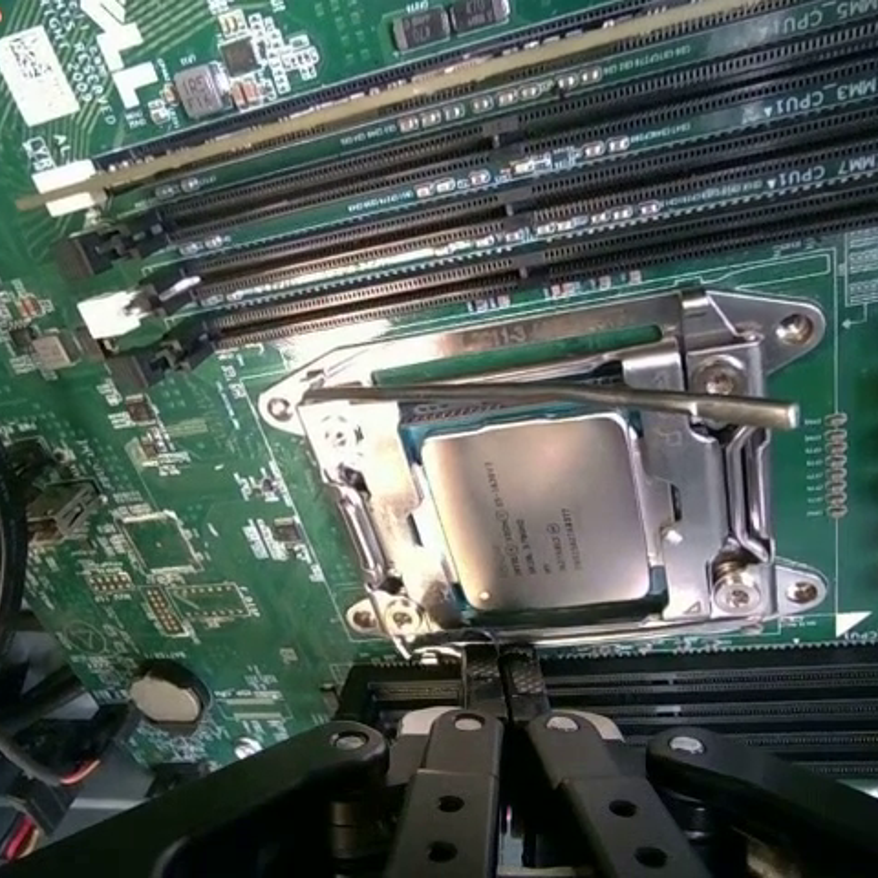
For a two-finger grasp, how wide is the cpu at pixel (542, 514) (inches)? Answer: 1.6 in
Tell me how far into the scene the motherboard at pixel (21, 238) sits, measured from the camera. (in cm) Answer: 13.7 cm
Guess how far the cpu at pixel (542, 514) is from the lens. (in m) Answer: 0.136 m
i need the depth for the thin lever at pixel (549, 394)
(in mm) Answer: 126 mm
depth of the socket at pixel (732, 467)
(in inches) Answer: 5.0 in
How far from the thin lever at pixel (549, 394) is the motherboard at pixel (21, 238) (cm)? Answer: 10.5 cm
